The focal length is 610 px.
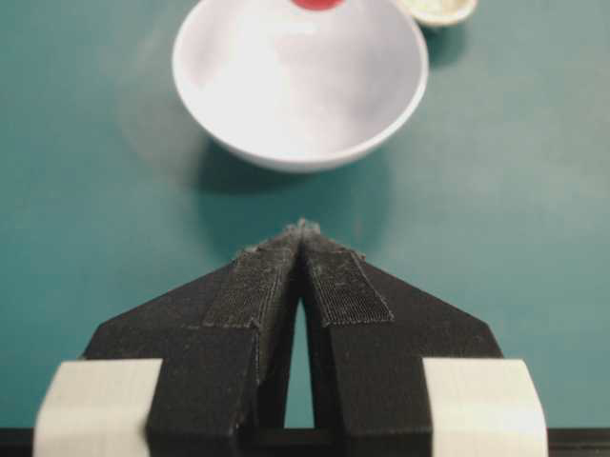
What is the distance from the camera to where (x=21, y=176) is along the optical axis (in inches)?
13.75

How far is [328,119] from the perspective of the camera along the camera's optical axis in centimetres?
36.7

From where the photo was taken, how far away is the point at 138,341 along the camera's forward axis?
8.5cm

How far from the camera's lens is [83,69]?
402mm

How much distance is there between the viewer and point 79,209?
0.34 m

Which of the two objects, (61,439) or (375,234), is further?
(375,234)

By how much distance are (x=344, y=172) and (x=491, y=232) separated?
0.09 meters

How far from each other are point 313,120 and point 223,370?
0.30 m

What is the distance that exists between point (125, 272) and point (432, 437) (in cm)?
26.6

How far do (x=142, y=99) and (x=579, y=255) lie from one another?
27.6 centimetres

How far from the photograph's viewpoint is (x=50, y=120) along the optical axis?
0.38 meters

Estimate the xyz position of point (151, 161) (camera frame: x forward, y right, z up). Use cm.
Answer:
(35.8, -8.4, 3.7)

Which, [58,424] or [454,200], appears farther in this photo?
[454,200]

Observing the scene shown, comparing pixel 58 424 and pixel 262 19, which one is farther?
pixel 262 19

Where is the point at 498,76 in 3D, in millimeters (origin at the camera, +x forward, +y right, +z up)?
(409, 139, 100)

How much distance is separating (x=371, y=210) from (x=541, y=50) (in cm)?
19.4

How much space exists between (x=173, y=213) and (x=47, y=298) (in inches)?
3.11

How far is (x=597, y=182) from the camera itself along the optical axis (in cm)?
35.9

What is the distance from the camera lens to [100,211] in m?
0.34

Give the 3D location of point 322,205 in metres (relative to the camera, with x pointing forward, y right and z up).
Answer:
(0.343, 0.016, 0.011)

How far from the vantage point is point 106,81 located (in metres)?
0.40
